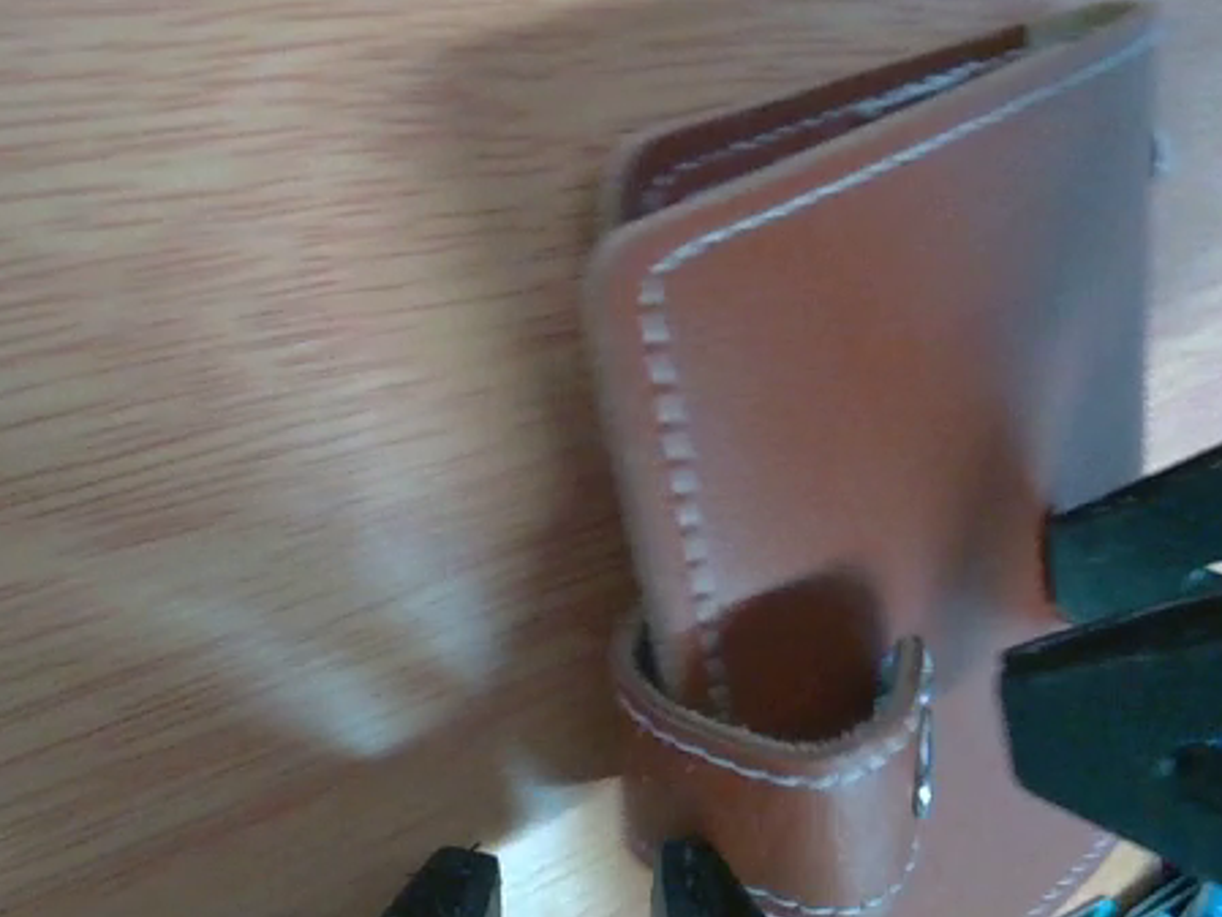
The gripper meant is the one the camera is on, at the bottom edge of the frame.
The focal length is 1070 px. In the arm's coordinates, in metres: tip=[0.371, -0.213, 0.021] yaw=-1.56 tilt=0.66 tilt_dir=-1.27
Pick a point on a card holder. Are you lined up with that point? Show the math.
Card holder: pixel (869, 278)
Where the gripper would land if lowered vertically: (515, 853)
Offset right in the image ≈ 0.024 m
Offset up in the image ≈ 0.055 m
Image right, in the arm's axes = (cos(yaw), sin(yaw)) = (cos(-1.56), sin(-1.56)) = (0.011, -1.000)
Image up, in the arm's axes = (-sin(yaw), cos(yaw)) = (1.000, 0.011)
Move = offset right * image right + offset up * image up = 0.024 * (0.011, -1.000) + 0.055 * (1.000, 0.011) = (0.055, -0.023) m
New position = tip + move = (0.371, -0.213) + (0.055, -0.023) = (0.426, -0.236) m
Distance to move = sqrt(0.055^2 + (-0.023)^2) = 0.060 m
Lined up (within 0.02 m)? 0.060 >= 0.02, so no
